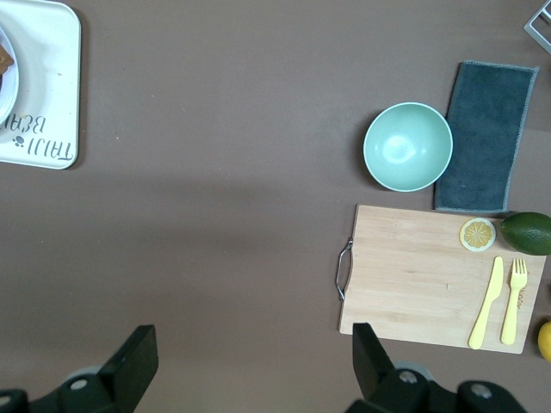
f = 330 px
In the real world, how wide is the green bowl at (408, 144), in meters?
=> Close to 0.132 meters.
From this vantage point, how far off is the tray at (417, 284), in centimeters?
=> It's about 57.8 centimeters away.
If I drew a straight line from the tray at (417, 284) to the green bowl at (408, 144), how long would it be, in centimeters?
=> The distance is about 24.2 centimeters.
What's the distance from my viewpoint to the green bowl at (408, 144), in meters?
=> It's roughly 0.541 meters from the lens.
